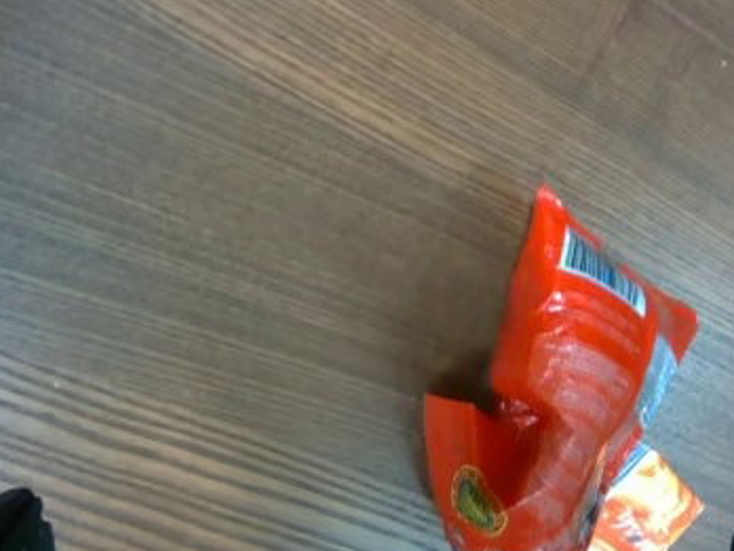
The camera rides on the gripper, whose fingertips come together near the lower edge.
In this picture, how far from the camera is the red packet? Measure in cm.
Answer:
24.0 cm
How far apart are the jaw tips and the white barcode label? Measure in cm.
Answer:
17.8 cm
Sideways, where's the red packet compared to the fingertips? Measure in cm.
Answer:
Right 6.2 cm
